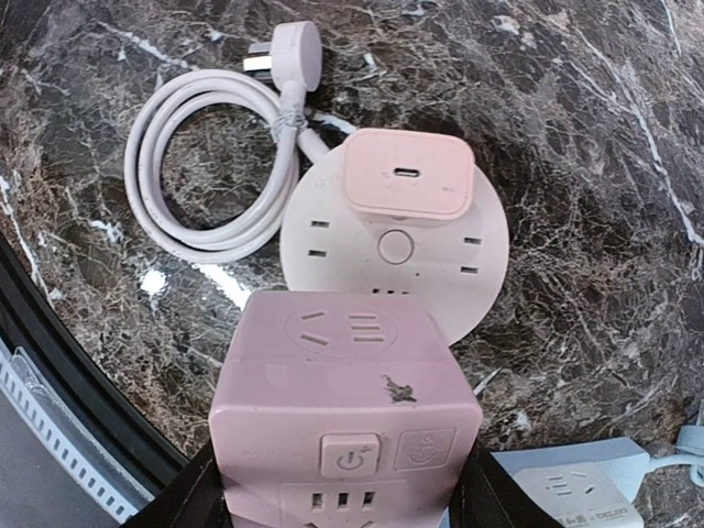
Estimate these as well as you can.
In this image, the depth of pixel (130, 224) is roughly 204 millimetres.
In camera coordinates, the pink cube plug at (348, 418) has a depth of 71 millimetres.
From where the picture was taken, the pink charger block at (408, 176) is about 114 millimetres away.
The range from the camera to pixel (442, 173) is 112 millimetres.
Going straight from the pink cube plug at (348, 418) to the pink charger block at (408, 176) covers 75 millimetres.
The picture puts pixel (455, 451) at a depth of 75 millimetres.
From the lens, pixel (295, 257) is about 164 millimetres away.
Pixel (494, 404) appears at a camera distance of 189 millimetres.
